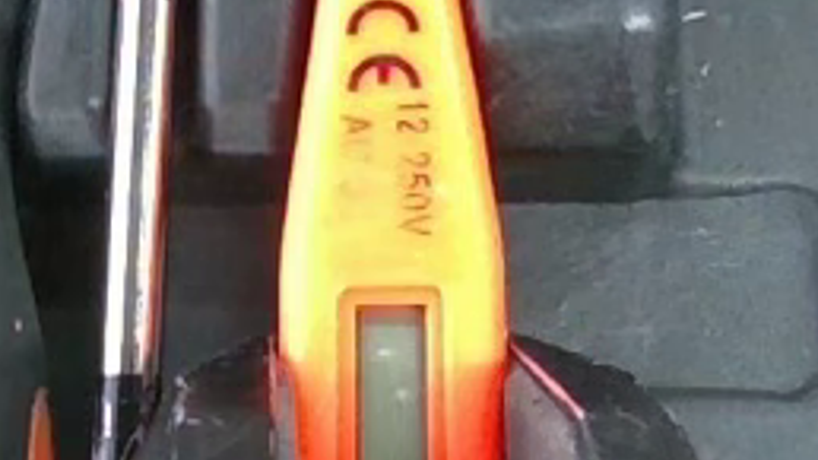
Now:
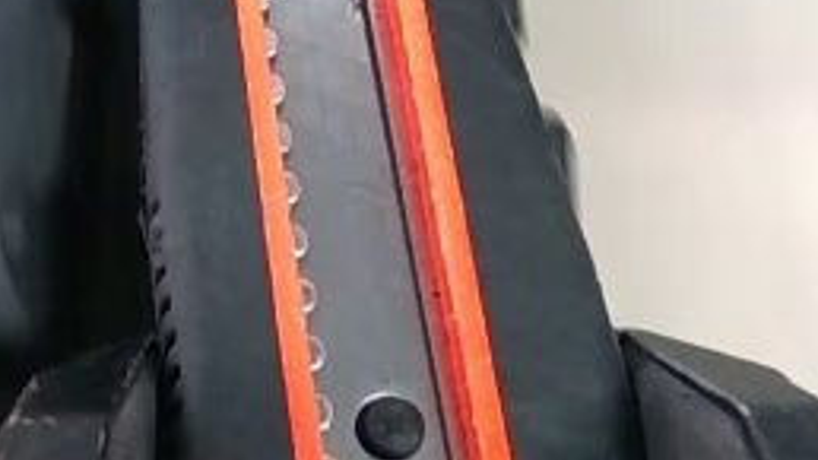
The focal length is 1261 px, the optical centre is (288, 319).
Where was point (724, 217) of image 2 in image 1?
out of view
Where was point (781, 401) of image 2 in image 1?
on the gripper
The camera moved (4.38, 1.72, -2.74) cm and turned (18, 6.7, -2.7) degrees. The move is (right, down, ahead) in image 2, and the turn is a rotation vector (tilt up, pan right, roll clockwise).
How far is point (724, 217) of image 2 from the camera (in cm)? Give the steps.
Same point in image 1: out of view, so can't triangulate
Depth ≈ 15.3 cm
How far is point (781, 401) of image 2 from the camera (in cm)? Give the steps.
Same point in image 1: it moves with the camera, so can't triangulate
Depth ≈ 7.9 cm
